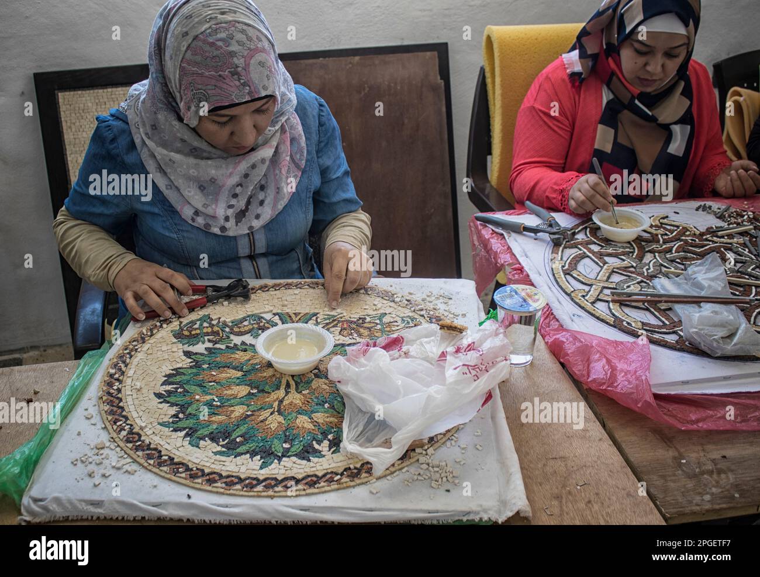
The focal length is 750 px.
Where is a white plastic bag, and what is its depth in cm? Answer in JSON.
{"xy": [415, 387], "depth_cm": 88.9}
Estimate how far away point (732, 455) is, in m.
0.892
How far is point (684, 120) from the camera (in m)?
1.556
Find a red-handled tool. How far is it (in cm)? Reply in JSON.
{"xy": [210, 295], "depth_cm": 112.6}
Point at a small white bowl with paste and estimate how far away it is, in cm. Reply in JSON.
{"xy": [294, 346], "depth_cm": 101.1}
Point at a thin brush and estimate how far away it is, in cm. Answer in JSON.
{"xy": [605, 182], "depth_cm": 155.6}
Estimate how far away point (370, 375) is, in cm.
90.2
